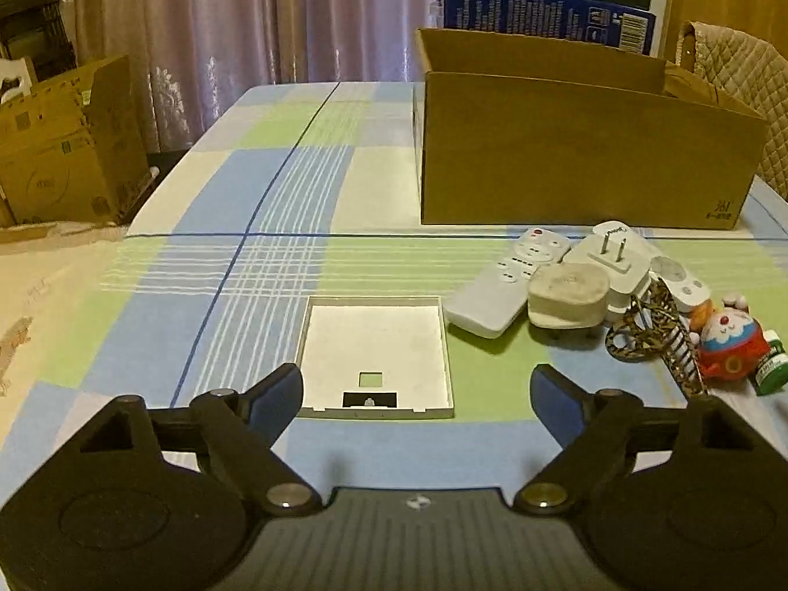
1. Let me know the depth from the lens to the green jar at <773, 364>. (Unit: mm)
roughly 206 mm
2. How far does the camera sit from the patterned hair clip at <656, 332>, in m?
roughly 0.254 m
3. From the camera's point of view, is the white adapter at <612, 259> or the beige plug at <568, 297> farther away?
the white adapter
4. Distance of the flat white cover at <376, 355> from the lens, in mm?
roughly 250 mm
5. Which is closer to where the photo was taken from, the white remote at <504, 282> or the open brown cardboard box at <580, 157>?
the white remote
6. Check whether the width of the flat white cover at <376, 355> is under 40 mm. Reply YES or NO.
NO
